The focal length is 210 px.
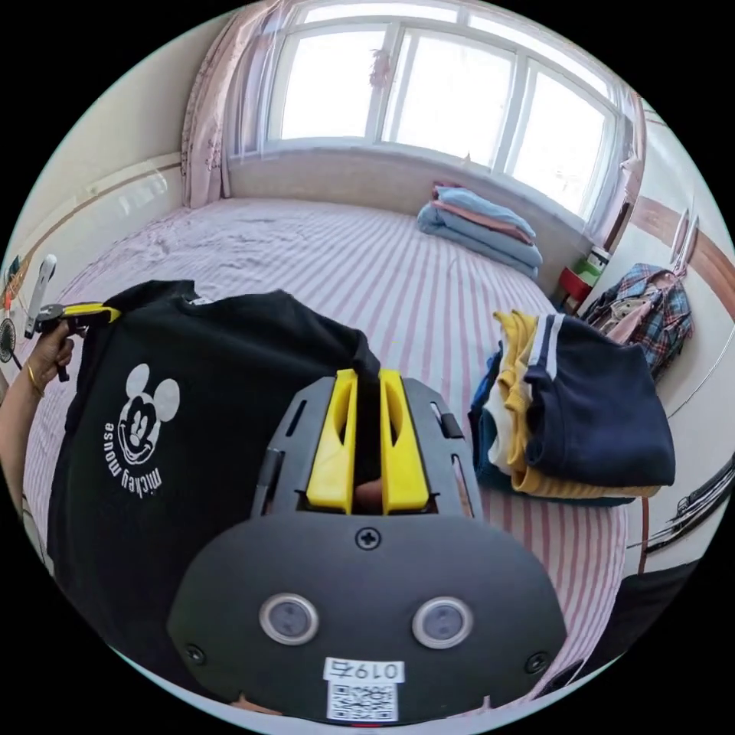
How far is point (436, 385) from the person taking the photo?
30.1 cm

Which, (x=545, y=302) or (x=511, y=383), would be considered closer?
(x=511, y=383)

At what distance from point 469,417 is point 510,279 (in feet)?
2.069

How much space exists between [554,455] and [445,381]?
0.624 ft

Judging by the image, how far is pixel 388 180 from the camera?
0.914 metres

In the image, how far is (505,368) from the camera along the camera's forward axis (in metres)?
0.235

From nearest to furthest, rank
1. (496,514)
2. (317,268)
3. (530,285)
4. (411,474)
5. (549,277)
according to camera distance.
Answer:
(411,474) → (496,514) → (317,268) → (530,285) → (549,277)

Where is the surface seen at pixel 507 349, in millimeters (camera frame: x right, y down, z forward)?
(187, -33, 260)

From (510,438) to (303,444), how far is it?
202mm

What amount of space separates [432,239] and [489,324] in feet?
1.688

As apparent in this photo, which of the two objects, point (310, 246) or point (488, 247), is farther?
point (488, 247)

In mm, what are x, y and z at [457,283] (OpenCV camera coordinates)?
(227, -236, 511)

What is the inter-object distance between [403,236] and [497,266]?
37.4cm

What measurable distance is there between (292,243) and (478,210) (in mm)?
721

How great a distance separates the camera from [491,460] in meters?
0.192

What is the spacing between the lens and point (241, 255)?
1.566 feet

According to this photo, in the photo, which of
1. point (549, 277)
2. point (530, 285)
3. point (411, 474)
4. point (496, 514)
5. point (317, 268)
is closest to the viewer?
point (411, 474)

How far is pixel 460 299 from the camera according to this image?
46.1 cm

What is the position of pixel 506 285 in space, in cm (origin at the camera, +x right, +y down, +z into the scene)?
(43.1, -27.9, 57.4)

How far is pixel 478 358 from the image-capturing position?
0.349 meters

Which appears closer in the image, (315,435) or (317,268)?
(315,435)

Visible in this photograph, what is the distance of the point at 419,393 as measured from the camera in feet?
0.323

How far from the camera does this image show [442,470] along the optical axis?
6.7cm
